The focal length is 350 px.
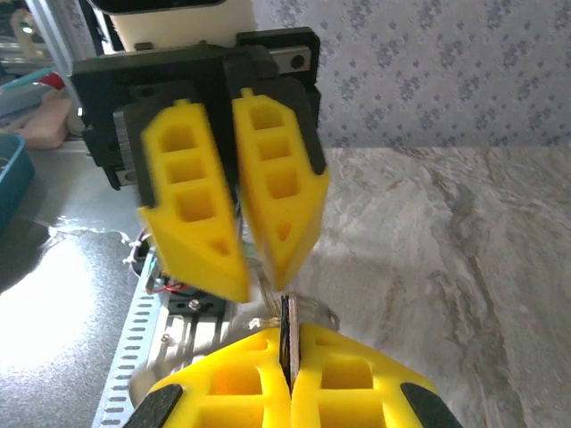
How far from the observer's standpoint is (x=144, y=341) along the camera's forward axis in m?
0.402

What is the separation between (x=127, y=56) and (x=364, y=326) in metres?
0.379

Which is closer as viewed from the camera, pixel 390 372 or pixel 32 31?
pixel 390 372

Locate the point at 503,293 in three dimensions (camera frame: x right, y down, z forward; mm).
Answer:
(282, 103, 449)

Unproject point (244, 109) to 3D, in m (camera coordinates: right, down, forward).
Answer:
(-0.014, -0.036, 0.118)

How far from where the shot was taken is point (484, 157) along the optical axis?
66.5cm

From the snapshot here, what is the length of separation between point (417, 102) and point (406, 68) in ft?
0.258

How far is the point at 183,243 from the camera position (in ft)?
0.320

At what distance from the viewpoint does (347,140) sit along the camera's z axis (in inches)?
29.13

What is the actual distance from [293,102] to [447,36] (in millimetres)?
611

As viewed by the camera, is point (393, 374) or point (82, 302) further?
point (82, 302)

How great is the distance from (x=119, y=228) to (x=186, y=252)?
483 mm

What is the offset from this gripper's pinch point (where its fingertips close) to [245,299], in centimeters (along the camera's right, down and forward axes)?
(-1.3, -1.1, 0.8)

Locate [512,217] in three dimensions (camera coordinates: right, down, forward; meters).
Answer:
(0.359, 0.004, 0.549)

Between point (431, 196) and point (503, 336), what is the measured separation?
248 mm

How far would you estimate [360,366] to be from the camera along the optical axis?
71 mm

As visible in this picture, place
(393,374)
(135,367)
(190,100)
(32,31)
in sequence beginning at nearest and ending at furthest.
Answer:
(393,374) < (190,100) < (135,367) < (32,31)

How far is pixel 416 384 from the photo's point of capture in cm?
6.3

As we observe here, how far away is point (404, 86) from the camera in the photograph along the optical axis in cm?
65.9

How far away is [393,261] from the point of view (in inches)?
19.14

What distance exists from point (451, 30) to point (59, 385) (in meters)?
0.758

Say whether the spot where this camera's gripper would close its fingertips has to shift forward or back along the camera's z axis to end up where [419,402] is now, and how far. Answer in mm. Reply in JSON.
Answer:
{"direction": "back", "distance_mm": 36}

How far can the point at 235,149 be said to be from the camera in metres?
0.155

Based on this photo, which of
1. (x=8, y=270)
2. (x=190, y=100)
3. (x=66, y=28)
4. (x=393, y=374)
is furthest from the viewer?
(x=66, y=28)

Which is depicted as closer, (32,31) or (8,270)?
(8,270)

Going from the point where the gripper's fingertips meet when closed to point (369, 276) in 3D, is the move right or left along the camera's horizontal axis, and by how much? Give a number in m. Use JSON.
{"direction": "right", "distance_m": 0.110}

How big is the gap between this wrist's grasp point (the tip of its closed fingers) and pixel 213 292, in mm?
29
